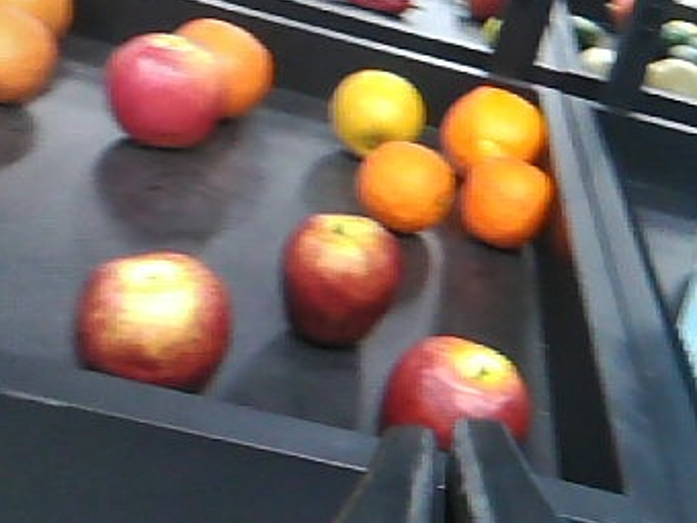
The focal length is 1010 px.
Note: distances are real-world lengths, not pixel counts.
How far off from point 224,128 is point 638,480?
584 mm

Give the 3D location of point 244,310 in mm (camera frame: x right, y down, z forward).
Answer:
(-65, 32, 659)

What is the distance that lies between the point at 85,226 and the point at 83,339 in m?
0.220

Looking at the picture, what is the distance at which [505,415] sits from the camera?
496mm

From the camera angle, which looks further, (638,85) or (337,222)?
(638,85)

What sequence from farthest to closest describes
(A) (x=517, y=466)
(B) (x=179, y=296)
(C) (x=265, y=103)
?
(C) (x=265, y=103) > (B) (x=179, y=296) > (A) (x=517, y=466)

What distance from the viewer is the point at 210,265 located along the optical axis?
2.309ft

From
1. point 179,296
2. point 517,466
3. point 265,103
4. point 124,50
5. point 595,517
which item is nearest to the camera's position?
point 517,466

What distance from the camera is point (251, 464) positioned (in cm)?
43.1

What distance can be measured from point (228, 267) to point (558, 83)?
595 mm

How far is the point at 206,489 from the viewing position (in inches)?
17.28

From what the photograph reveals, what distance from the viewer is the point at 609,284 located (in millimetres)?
658

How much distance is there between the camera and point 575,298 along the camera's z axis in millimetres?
654

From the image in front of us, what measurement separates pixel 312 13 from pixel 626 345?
2.287 ft

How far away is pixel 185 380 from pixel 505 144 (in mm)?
489

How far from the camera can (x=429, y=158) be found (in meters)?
0.799

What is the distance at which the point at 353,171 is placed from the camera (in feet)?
3.020

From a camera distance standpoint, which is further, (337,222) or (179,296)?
(337,222)

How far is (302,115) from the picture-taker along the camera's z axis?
1.025 meters

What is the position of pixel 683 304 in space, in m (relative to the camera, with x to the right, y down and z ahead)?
(0.279, 0.036, 0.825)

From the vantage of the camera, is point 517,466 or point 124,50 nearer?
point 517,466

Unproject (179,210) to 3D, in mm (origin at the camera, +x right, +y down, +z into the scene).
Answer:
(-125, -38, 770)

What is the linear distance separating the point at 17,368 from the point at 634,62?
796 millimetres
